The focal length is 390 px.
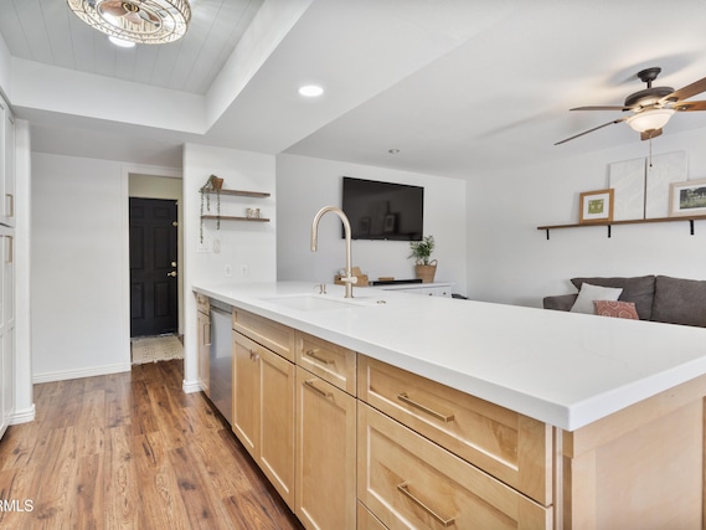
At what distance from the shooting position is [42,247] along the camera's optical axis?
11.0 ft

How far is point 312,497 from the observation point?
1.35 meters

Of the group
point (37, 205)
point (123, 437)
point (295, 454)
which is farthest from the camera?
point (37, 205)

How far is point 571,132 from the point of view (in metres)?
3.65

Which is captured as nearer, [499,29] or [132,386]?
[499,29]

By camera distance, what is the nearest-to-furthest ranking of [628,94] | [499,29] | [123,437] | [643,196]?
1. [499,29]
2. [123,437]
3. [628,94]
4. [643,196]

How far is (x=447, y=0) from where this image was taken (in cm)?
144

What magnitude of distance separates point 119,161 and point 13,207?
1.35 metres

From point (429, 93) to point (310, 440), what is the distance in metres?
2.36

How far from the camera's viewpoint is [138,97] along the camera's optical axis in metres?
2.67

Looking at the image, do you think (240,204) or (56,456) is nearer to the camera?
(56,456)

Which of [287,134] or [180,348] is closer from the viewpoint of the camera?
[287,134]

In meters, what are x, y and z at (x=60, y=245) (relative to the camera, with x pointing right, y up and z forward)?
(-2.67, 0.18, 3.44)

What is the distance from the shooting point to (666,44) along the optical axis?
7.09 feet

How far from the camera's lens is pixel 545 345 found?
3.15ft

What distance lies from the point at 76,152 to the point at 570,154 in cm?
505

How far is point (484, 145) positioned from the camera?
4.04m

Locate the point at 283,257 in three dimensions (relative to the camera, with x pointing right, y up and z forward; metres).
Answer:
(-0.76, 0.08, 4.18)

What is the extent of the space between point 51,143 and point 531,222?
5.14 metres

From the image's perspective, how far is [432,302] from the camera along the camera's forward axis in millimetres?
1898

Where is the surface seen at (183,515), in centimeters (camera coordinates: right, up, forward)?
(-72, -106, 161)

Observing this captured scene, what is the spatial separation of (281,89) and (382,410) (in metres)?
1.84

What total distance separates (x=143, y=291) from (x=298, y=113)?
383 centimetres
